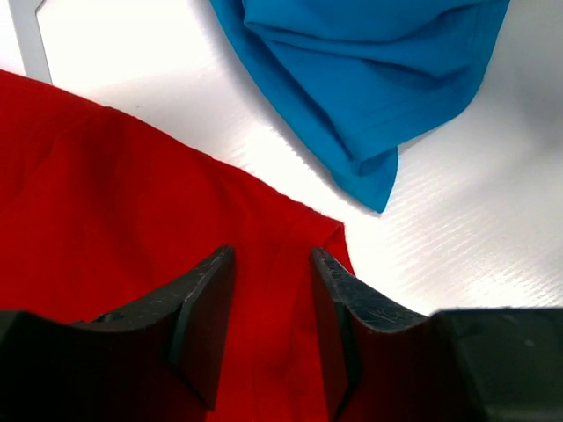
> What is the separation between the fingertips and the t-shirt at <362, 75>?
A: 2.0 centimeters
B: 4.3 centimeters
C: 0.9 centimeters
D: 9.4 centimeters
D: 9.4 centimeters
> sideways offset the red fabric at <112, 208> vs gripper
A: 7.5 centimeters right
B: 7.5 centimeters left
B: 7.5 centimeters left
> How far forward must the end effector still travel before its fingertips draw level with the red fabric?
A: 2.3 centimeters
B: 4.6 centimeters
A: 2.3 centimeters
